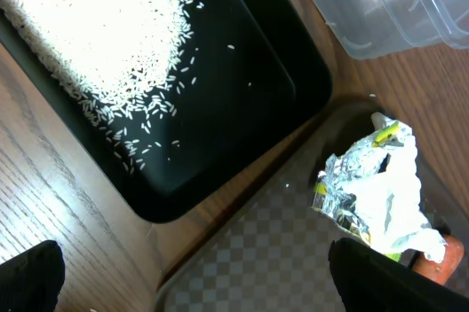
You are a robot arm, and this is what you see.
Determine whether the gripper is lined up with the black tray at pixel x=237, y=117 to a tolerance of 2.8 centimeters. Nope
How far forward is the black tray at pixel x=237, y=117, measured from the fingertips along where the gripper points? 172 millimeters along the approach axis.
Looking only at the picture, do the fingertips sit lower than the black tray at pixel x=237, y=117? Yep.
